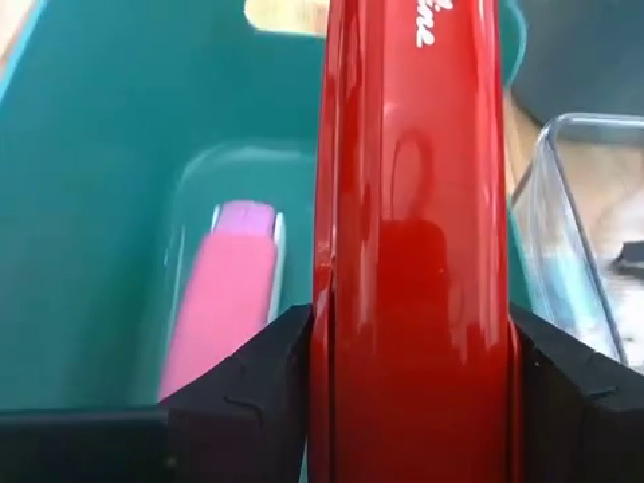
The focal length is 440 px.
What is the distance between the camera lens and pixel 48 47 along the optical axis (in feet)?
0.46

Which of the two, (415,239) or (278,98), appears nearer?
(415,239)

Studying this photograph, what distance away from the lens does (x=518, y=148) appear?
30.4 centimetres

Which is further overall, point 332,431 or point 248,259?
point 248,259

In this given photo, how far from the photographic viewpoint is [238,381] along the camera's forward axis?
2.53 inches

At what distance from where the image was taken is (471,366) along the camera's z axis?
72 mm

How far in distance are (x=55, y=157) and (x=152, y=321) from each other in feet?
0.32

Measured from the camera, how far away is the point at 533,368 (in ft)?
0.24

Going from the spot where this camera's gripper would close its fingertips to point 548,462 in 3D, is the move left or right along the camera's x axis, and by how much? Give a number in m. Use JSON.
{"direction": "right", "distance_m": 0.018}

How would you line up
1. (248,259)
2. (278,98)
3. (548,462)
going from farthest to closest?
(278,98), (248,259), (548,462)

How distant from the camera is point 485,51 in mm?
79

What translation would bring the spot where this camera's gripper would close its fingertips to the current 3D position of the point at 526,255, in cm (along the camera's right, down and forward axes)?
(6.3, -1.4, 6.0)

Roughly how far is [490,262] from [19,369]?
13.8 cm

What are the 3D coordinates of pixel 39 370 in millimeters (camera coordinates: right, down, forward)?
(-89, 41, 144)

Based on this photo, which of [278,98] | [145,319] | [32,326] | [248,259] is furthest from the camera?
[278,98]

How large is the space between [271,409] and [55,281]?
0.12m

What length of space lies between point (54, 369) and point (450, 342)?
139 millimetres

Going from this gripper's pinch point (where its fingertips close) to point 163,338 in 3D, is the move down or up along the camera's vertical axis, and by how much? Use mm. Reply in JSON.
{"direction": "down", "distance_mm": 28}

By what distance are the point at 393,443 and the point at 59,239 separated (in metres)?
0.13

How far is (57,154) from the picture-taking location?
0.15 metres

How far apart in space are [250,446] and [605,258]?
0.29 metres

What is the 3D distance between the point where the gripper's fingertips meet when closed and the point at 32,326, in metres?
0.11

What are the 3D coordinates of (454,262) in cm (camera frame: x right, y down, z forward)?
(2.3, 0.4, 7.3)

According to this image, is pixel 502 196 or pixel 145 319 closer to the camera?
pixel 502 196

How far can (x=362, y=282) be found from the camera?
7.4cm

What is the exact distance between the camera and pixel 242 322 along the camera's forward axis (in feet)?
0.56

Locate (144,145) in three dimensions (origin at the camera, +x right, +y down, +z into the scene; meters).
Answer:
(-0.083, -0.045, 0.212)
